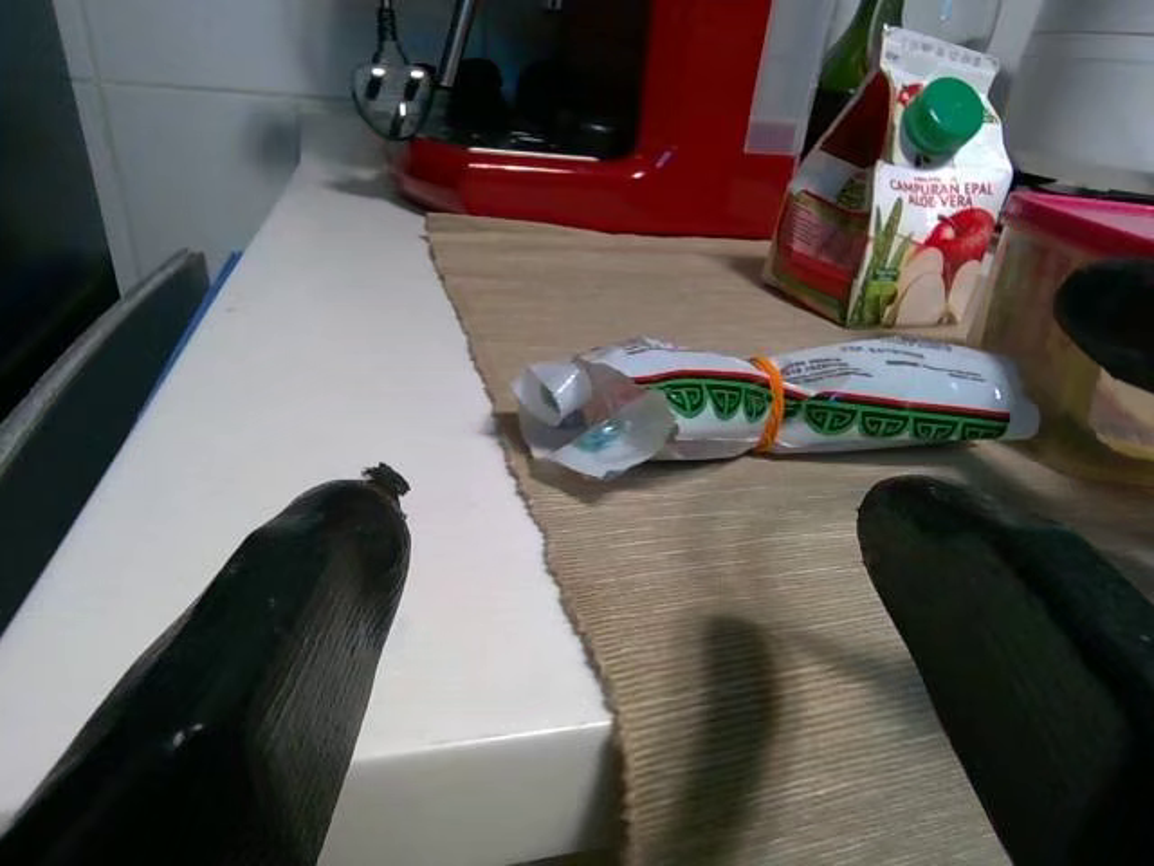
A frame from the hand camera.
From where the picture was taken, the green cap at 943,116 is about 29.7 centimeters away.
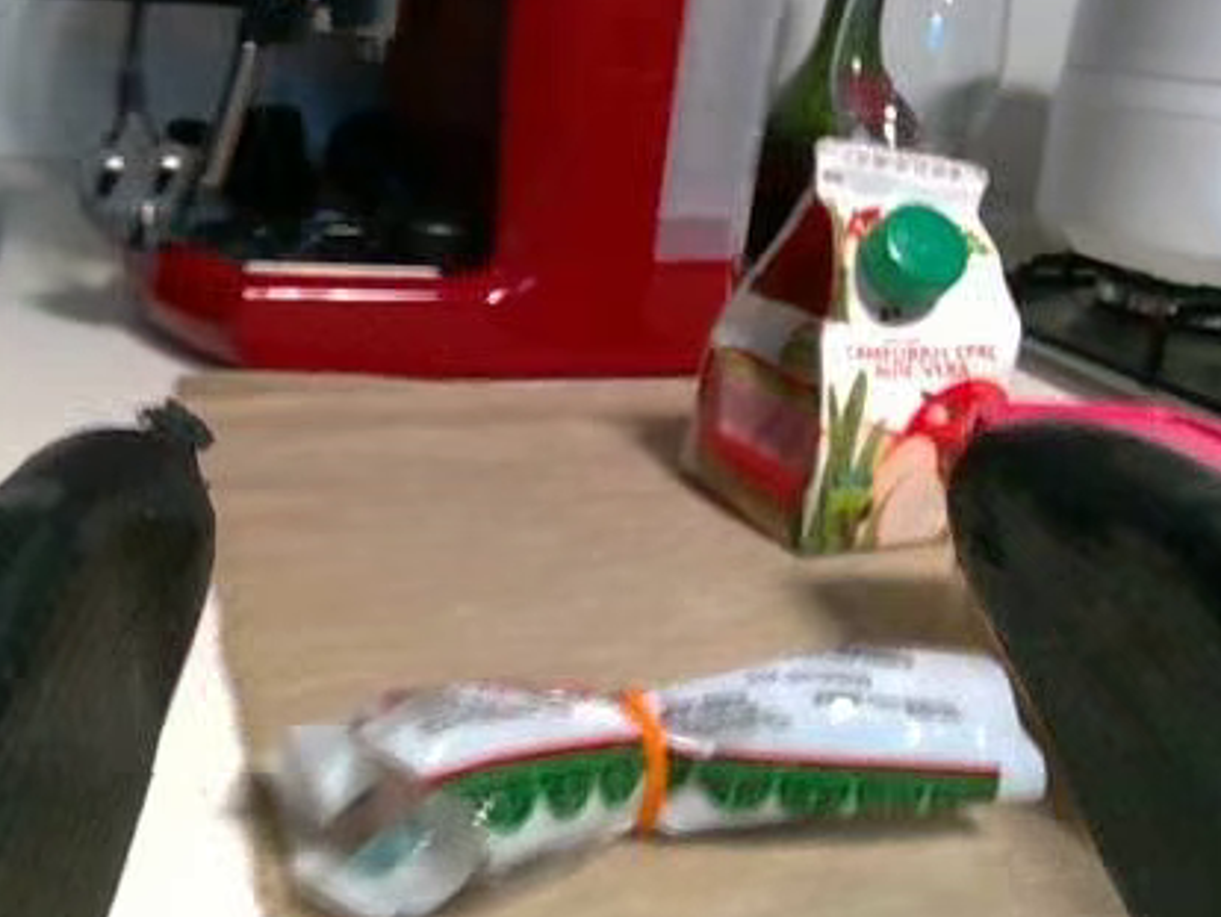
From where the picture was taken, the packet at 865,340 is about 34.7 centimeters away.
